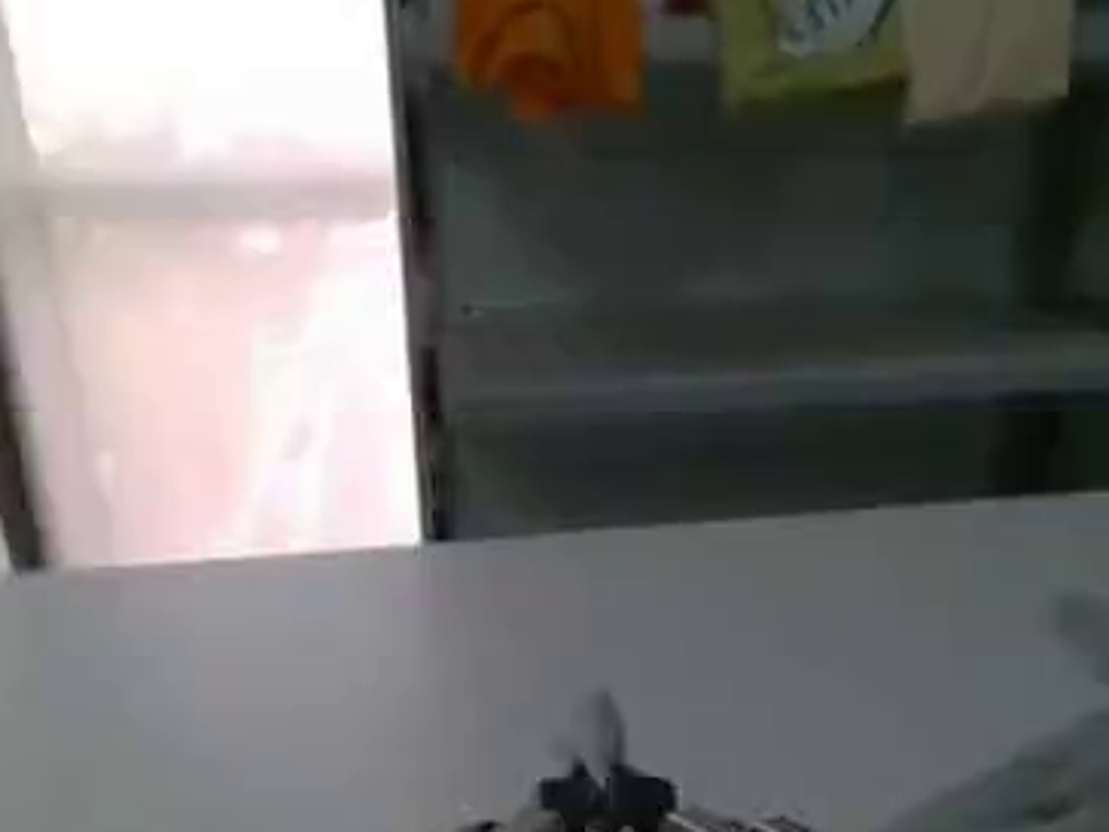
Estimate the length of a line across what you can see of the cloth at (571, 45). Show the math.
Actual span ≈ 18.0 cm
Opposite edges: (455, 45), (641, 45)
Apparent span = 641 − 455 = 186 px
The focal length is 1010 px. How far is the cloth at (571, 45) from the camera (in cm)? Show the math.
Depth = focal length × actual span / apparent span = 1010 × 18.0 / 186 = 97.7 cm
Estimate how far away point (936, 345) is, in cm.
123.6
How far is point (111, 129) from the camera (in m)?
1.482
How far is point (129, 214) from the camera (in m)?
1.531
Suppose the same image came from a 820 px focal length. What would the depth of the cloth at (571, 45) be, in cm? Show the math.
Depth = focal length × actual span / apparent span = 820 × 18.0 / 186 = 79.4 cm
